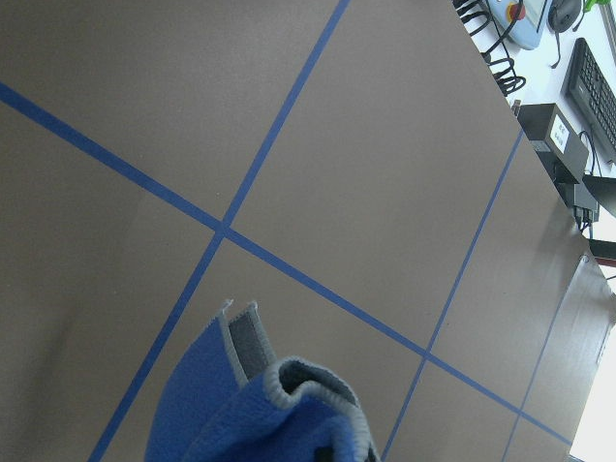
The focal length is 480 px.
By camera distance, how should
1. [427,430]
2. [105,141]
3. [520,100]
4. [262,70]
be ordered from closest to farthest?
[105,141], [262,70], [427,430], [520,100]

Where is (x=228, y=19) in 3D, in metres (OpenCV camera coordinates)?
(-0.069, -0.184, 0.418)

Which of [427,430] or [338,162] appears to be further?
[427,430]

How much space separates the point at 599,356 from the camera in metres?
1.084

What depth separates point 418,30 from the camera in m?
0.559

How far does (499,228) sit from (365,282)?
29.3 centimetres

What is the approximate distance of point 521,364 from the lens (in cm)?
84.3

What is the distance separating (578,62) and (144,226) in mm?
1006

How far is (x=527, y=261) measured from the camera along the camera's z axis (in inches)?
31.66

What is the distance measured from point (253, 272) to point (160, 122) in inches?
6.42

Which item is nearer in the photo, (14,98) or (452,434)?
(14,98)

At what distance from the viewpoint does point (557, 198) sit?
83.8cm

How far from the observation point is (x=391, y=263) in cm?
59.0

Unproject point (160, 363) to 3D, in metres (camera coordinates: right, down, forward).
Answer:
(-0.129, 0.116, 0.427)

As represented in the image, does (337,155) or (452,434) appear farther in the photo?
(452,434)

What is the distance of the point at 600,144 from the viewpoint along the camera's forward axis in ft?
3.658

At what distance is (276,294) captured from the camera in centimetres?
49.2

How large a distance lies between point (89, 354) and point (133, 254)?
85 mm

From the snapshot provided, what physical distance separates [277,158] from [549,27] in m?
0.773

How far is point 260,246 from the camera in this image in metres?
0.472

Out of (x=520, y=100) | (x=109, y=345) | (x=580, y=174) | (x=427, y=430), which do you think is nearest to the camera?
(x=109, y=345)

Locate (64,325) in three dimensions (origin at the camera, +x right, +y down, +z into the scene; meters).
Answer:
(-0.185, 0.073, 0.377)

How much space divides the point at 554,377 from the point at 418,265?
54.5 centimetres
